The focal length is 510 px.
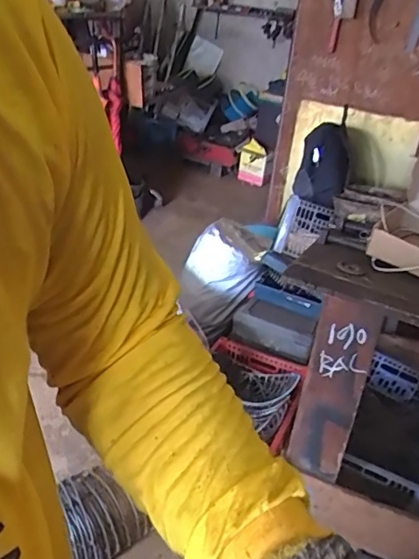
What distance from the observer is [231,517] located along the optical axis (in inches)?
9.98

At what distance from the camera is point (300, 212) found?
1642 millimetres

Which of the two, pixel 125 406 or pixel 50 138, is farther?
pixel 125 406

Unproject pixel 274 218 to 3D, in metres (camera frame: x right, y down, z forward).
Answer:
(0.283, -0.265, 2.200)

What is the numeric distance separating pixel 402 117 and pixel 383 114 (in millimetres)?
69

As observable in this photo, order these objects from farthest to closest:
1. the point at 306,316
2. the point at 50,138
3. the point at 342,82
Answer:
1. the point at 342,82
2. the point at 306,316
3. the point at 50,138

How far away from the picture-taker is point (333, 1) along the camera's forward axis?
5.417 feet

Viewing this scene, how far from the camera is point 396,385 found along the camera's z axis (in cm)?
158.1

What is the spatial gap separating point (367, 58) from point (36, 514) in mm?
1782

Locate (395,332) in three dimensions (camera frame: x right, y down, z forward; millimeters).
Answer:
(707, 200, 1953)

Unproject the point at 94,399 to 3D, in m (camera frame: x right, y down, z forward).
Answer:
(-0.073, 0.076, 0.325)

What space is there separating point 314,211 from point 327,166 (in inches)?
5.95

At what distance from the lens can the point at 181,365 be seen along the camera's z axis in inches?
12.75

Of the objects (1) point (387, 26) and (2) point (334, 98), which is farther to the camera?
(2) point (334, 98)

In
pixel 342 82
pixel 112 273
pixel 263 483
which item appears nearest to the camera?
pixel 263 483

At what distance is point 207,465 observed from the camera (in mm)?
280

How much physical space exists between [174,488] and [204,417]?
0.042m

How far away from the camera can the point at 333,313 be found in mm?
1037

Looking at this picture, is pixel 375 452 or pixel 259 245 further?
pixel 259 245

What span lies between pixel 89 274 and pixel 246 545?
6.20 inches

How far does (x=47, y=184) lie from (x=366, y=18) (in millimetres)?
1712

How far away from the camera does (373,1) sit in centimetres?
157.5

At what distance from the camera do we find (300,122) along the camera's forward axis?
1958 millimetres
